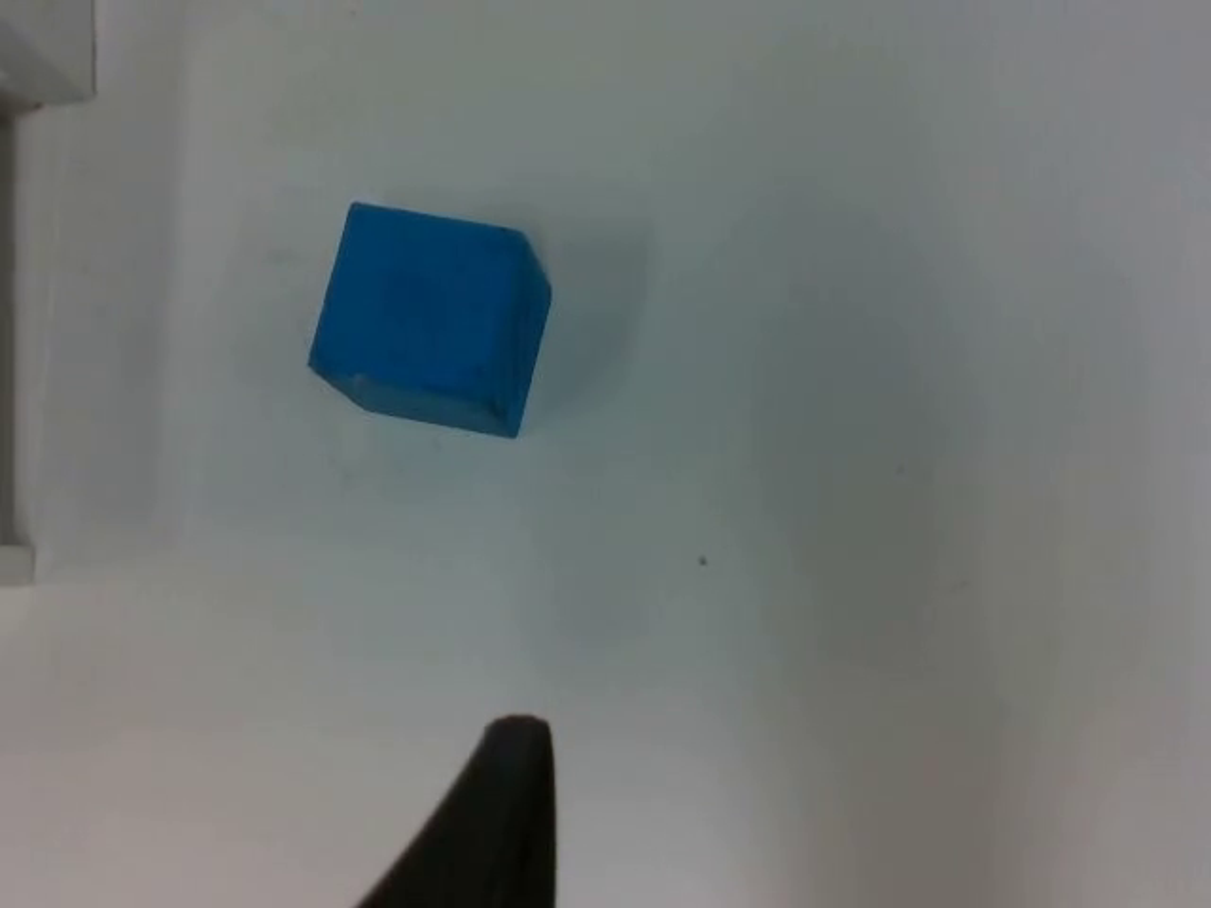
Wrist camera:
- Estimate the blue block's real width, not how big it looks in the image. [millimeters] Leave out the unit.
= 66
